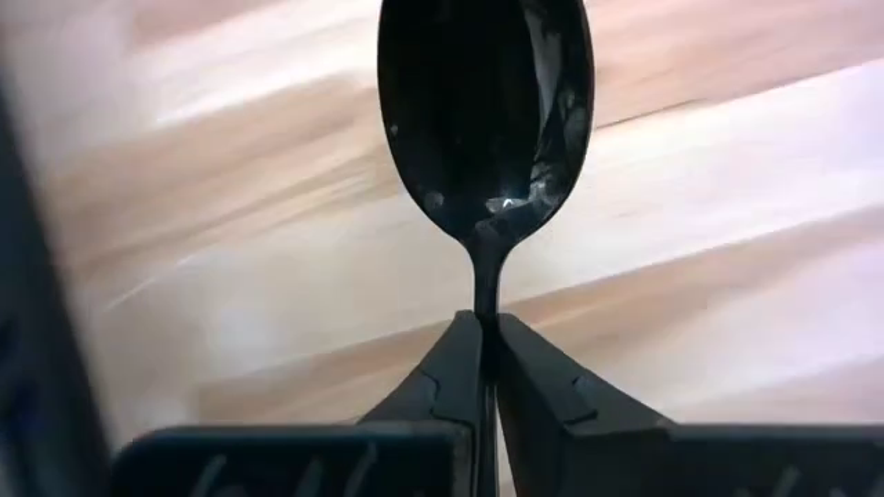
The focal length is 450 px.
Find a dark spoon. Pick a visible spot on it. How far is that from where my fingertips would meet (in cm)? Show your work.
Where the fingertips would meet: pixel (487, 330), depth ≈ 11.0 cm
Dark spoon: pixel (486, 60), depth ≈ 8.8 cm
Forward = object depth − fingertip depth = 8.8 − 11.0 = -2.2 cm
Right of the fingertips ≈ -0.2 cm
Down from the fingertips ≈ -5.7 cm
Straight-line distance = √(forward² + right² + down²) = √((-2.2)² + (-0.2)² + (-5.7)²) = 6.1 cm
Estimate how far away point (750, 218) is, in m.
0.144
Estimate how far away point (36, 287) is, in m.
0.147
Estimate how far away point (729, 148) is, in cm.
14.3
